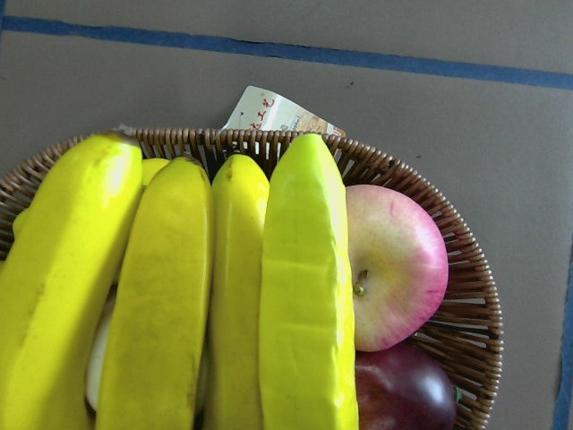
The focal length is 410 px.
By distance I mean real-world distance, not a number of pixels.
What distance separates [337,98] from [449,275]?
13.1 centimetres

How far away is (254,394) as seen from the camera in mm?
166

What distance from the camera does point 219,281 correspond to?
6.96 inches

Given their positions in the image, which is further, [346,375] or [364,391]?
[364,391]

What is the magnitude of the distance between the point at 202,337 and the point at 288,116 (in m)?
0.154

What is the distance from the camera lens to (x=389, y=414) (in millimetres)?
204

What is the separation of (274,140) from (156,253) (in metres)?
0.094

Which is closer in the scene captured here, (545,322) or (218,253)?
(218,253)

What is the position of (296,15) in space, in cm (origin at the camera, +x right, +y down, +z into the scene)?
(0.6, -13.1, 27.5)

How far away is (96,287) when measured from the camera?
0.171 metres

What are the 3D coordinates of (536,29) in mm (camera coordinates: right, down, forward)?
(164, -121, 271)

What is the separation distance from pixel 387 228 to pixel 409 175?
2.11 inches

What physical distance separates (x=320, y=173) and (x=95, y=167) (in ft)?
0.299

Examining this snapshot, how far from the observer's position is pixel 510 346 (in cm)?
26.8

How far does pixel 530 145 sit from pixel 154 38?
0.846 feet

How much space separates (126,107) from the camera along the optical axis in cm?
27.5

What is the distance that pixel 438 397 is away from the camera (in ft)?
0.689

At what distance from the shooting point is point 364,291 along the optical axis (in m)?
0.188

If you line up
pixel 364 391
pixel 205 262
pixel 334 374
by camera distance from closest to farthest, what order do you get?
pixel 334 374 < pixel 205 262 < pixel 364 391

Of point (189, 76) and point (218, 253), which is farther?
point (189, 76)

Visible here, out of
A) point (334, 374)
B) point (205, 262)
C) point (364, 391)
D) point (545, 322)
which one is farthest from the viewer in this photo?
point (545, 322)

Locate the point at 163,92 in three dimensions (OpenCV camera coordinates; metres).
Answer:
(-0.083, -0.080, 0.275)

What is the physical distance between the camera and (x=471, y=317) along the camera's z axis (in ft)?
0.766
